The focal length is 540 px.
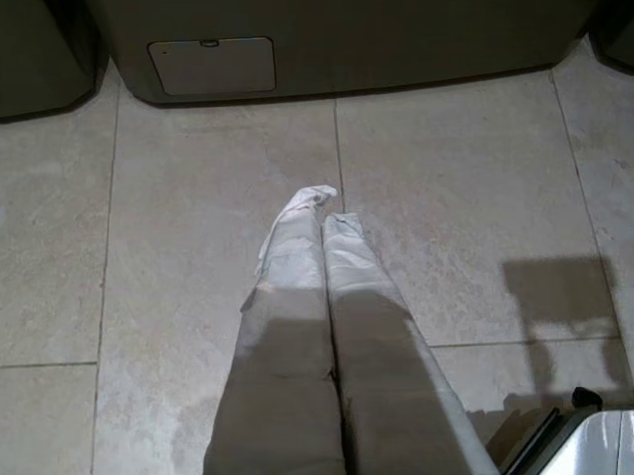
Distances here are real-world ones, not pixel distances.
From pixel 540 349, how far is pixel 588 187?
0.258 m

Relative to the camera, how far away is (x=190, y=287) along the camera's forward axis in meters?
0.753

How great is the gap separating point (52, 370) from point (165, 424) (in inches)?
7.00

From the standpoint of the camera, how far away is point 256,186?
81.6 cm

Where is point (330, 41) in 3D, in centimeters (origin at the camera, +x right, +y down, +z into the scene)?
(1.5, -26.4, 73.7)

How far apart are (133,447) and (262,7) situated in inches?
22.89

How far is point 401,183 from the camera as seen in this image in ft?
2.703

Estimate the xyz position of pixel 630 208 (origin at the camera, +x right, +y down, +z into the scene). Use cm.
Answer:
(44.4, -4.1, 80.9)

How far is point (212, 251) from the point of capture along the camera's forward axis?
30.47 inches

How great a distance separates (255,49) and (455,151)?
0.336 metres

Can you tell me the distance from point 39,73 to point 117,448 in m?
0.532

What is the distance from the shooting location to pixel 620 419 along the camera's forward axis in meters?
0.432

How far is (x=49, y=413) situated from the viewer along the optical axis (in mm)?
687

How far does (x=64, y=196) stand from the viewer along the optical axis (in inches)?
31.31

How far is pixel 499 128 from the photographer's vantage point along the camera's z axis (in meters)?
0.860

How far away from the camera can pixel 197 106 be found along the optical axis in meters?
0.863

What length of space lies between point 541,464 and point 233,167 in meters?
0.575

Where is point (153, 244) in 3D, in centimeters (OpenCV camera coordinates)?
(-24.1, 1.1, 77.4)
